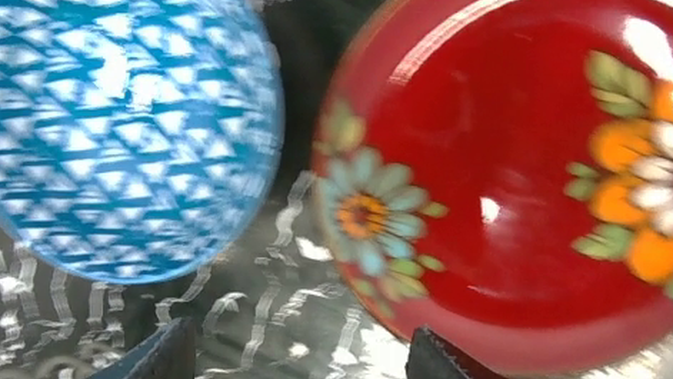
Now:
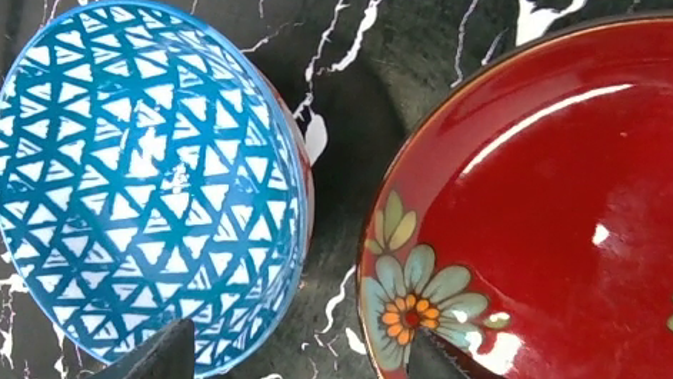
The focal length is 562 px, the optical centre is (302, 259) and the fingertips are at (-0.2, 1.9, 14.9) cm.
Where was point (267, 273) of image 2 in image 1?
[230, 185]
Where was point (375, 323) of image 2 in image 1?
[329, 220]
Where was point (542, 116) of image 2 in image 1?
[461, 22]
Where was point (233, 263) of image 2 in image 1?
[195, 182]
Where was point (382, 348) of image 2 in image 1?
[336, 241]
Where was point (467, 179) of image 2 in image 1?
[403, 83]
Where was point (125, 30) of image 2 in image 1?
out of view
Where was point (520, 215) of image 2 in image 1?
[447, 111]
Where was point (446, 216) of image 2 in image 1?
[386, 119]
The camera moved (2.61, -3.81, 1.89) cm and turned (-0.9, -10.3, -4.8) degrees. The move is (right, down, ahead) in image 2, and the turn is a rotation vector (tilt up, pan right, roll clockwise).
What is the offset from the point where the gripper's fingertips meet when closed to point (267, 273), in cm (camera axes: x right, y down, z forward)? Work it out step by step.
Same point in image 1: (230, 185)
Lens distortion: small
Corrected for the turn = (230, 185) rotated by (0.9, 10.3, 4.8) degrees = (338, 175)
Parallax in y = 175 - 273 = -98 px
Pixels from centre = 175 - 259 = -84 px
Depth = (focal length * move down - pixels from centre * move ahead) / parallax = (562 * (-3.81) - (-84) * 1.89) / (-98) = (-2141.22 - (-158.76)) / (-98) = -1982.46 / (-98) = 20.2 cm
Right of the camera = (x - centre x) * depth / focal length = (267 - 302) * 20.2 / 562 = -1.3 cm
Down from the camera = (y - centre y) * depth / focal length = (273 - 259) * 20.2 / 562 = 0.5 cm
Offset = (right, down, depth) - fingertips = (-1.3, 0.5, 20.2) - (-0.2, 1.9, 14.9) = (-1.1, -1.4, 5.3) cm
Between the fingers? no
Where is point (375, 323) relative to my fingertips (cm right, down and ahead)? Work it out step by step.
Same point in image 1: (329, 220)
Lens distortion: small
Corrected for the turn = (329, 220) rotated by (0.9, 10.3, 4.8) degrees = (436, 217)
Parallax in y = 217 - 323 = -106 px
Pixels from centre = 217 - 259 = -42 px
Depth = (focal length * move down - pixels from centre * move ahead) / parallax = (562 * (-3.81) - (-42) * 1.89) / (-106) = (-2141.22 - (-79.38)) / (-106) = -2061.84 / (-106) = 19.5 cm
Right of the camera = (x - centre x) * depth / focal length = (375 - 302) * 19.5 / 562 = 2.5 cm
Down from the camera = (y - centre y) * depth / focal length = (323 - 259) * 19.5 / 562 = 2.2 cm
Offset = (right, down, depth) - fingertips = (2.5, 2.2, 19.5) - (-0.2, 1.9, 14.9) = (2.7, 0.3, 4.6) cm
Between the fingers? no
